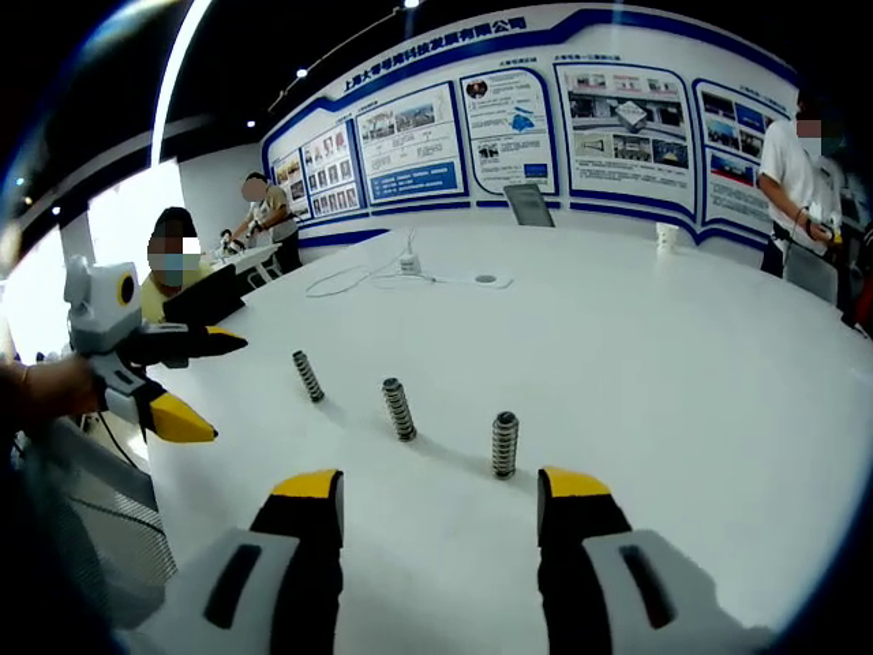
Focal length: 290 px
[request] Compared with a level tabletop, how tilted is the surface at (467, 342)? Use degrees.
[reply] 0
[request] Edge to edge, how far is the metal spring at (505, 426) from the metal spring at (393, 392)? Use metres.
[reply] 0.07
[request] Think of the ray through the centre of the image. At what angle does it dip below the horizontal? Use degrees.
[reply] 28
